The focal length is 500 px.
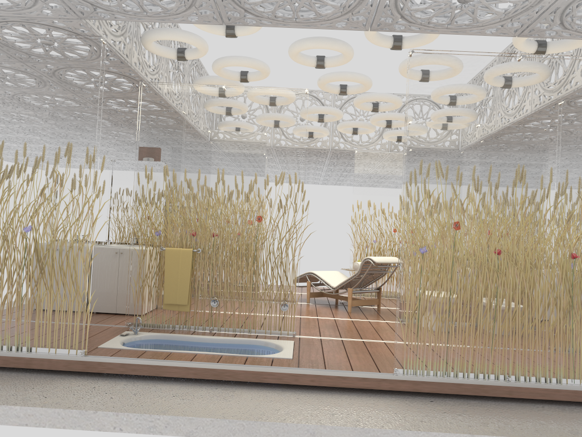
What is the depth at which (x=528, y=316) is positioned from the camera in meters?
3.97

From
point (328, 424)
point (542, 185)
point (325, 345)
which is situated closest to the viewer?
point (328, 424)

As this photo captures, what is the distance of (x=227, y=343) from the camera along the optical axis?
4.97m

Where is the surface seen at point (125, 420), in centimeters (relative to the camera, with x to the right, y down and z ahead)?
(-110, 134, 335)

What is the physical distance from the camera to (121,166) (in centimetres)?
659

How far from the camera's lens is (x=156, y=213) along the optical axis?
533 cm

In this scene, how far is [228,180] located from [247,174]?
0.21m

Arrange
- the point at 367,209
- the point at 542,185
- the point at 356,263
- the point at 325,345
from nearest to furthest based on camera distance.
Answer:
the point at 542,185 → the point at 325,345 → the point at 356,263 → the point at 367,209

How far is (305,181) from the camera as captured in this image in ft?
55.6

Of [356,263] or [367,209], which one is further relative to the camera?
[367,209]

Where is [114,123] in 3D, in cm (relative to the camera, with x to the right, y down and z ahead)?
(-232, -125, 664)

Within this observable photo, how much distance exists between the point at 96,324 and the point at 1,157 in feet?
6.86

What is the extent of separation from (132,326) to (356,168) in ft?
17.4

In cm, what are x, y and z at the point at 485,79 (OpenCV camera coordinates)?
(155, -111, 403)

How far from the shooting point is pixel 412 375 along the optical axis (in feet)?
13.0

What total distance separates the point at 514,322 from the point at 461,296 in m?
0.46

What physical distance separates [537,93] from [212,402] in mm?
3455

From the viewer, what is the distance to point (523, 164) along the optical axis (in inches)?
157

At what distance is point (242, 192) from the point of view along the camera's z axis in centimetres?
531

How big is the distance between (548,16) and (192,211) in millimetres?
3631

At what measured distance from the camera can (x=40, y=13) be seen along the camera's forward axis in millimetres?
4191

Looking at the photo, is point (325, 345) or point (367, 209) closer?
point (325, 345)

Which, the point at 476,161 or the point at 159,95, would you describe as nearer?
the point at 476,161
